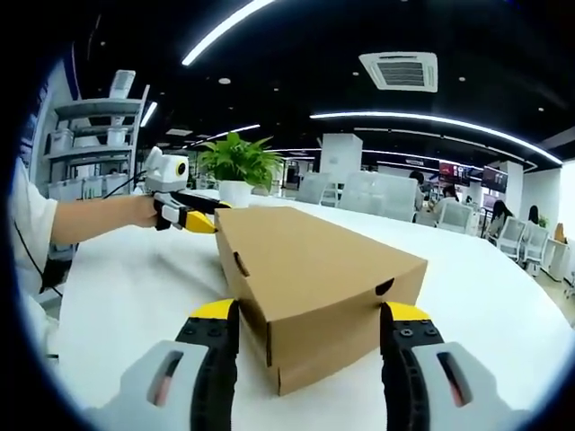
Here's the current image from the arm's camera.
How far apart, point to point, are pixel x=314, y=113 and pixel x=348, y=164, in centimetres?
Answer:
Looks like 197.7 centimetres.
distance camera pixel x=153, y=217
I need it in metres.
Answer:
Somewhere near 0.257 metres.
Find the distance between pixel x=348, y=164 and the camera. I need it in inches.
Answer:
Pixel x=348, y=164 sits about 208.8 inches away.
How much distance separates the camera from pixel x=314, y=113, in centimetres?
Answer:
385.3 centimetres or so.
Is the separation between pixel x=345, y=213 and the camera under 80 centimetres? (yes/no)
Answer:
no
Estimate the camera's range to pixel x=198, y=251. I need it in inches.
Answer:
Close to 13.5 inches.
